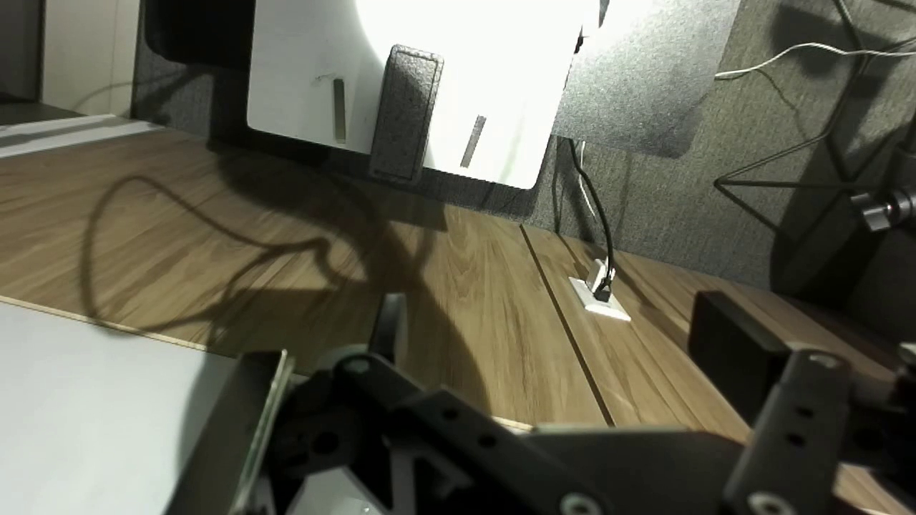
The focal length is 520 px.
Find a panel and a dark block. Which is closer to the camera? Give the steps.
Panel: at (494, 315), depth ~ 75.2 cm
Dark block: at (407, 114), depth ~ 48.0 cm
Depths: 48.0 < 75.2
Answer: dark block
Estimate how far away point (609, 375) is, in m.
0.675
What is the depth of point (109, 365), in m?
0.447
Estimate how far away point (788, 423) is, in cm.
8.9
